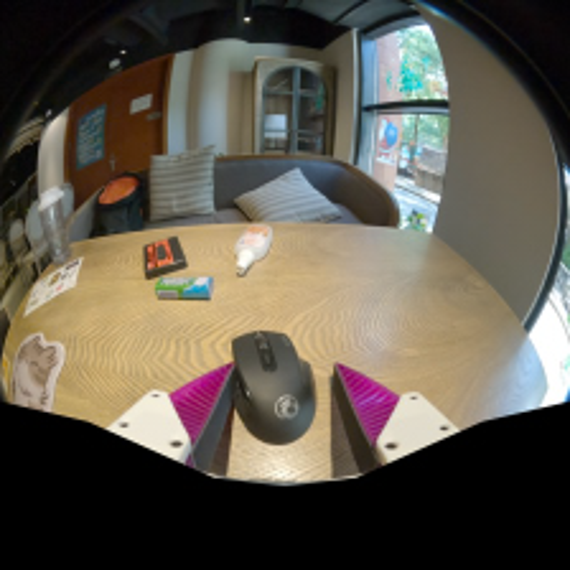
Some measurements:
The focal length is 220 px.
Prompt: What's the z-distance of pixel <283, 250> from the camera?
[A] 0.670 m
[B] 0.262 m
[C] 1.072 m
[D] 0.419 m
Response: D

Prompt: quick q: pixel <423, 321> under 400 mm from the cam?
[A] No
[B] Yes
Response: B

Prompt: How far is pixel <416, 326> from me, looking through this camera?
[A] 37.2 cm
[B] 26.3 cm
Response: B

